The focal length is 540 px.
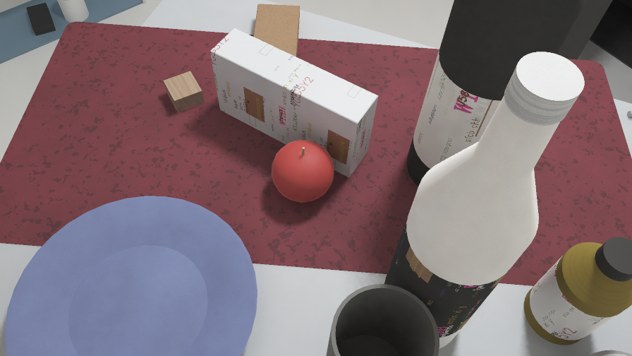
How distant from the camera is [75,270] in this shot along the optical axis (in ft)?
1.62

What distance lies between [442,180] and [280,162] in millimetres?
228

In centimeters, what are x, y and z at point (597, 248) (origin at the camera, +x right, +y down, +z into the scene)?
(21.6, 5.4, 41.4)

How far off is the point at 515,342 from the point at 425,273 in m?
0.18

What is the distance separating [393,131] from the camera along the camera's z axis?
1.988 ft

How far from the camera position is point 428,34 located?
1880mm

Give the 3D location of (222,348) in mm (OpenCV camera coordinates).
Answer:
(-78, 143, 453)

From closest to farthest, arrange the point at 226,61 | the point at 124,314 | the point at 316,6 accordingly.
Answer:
the point at 124,314, the point at 226,61, the point at 316,6

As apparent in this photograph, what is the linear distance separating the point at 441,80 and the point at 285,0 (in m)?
1.62

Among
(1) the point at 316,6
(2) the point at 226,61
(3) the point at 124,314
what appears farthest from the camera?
(1) the point at 316,6

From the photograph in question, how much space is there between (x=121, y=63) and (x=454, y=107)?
40.8cm

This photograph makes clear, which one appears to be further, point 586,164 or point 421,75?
point 421,75

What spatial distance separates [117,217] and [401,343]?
288 millimetres

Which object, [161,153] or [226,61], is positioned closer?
[226,61]

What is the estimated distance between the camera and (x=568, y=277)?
42.0 cm

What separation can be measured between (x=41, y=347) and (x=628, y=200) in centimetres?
58.0

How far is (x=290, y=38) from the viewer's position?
0.65 m

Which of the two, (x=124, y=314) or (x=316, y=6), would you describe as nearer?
(x=124, y=314)

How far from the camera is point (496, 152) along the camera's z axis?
0.27 meters

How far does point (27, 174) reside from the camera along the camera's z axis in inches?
21.96

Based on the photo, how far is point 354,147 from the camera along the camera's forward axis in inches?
20.77

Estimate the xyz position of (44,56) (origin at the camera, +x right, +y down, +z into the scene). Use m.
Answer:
(-0.883, -0.396, 1.760)

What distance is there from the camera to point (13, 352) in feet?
1.45
